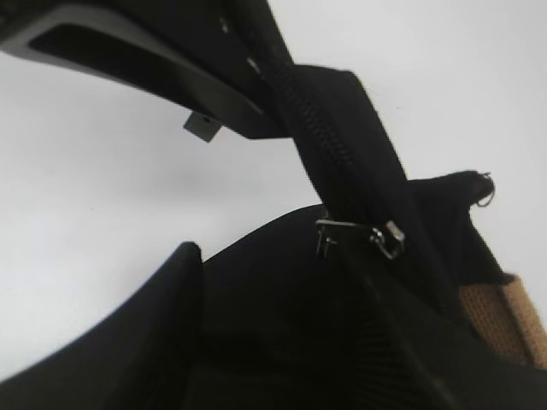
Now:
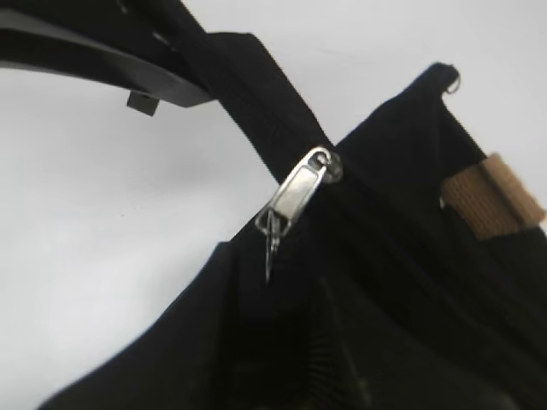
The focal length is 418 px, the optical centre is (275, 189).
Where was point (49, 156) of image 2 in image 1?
[22, 140]
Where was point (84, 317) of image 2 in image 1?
[29, 323]
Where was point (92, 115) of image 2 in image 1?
[77, 104]
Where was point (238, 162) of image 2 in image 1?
[225, 181]
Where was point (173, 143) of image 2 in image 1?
[160, 148]
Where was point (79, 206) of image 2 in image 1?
[44, 200]
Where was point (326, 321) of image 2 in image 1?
on the gripper
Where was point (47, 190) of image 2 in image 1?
[12, 177]
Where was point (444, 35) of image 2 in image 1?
[448, 88]
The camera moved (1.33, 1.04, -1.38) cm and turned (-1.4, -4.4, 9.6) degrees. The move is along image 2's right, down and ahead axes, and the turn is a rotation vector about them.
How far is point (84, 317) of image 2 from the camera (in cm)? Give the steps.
In image 1: (29, 323)
Lens distortion: small
Corrected for the turn = (29, 323) rotated by (1.4, 4.4, -9.6) degrees = (95, 342)
Parallax in y = 342 − 317 = 25 px
Pixels from centre = 342 − 189 = 153 px
Depth = (focal length × move down − pixels from centre × move ahead) / parallax = (418 × 1.04 − 153 × (-1.38)) / 25 = (434.72 − (-211.14)) / 25 = 645.86 / 25 = 25.8 cm
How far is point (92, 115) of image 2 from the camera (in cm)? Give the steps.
In image 1: (77, 104)
Lens distortion: small
Corrected for the turn = (77, 104) rotated by (1.4, 4.4, -9.6) degrees = (102, 127)
Parallax in y = 127 − 115 = 12 px
Pixels from centre = 127 − 189 = -62 px
Depth = (focal length × move down − pixels from centre × move ahead) / parallax = (418 × 1.04 − (-62) × (-1.38)) / 12 = (434.72 − 85.56) / 12 = 349.16 / 12 = 29.1 cm
